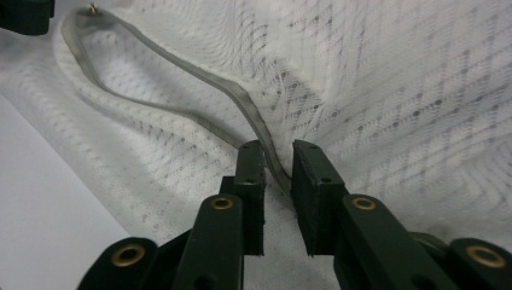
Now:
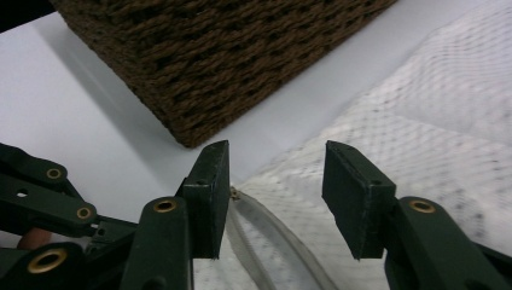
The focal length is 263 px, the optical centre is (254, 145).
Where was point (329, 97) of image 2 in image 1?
out of view
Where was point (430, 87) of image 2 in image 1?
out of view
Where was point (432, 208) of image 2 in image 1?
on the gripper
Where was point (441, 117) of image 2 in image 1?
out of view
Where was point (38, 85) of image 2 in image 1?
out of view
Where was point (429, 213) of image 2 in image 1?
on the gripper
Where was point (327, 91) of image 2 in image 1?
out of view
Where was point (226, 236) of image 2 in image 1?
[71, 39]
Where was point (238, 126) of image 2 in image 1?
out of view
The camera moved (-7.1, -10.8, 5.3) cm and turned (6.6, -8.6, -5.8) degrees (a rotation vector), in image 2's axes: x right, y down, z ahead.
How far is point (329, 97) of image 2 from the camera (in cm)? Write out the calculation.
Same point in image 1: out of view, so can't triangulate
Depth ~ 19.0 cm
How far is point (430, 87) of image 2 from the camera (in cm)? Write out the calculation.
Same point in image 1: out of view, so can't triangulate
Depth ~ 18.2 cm
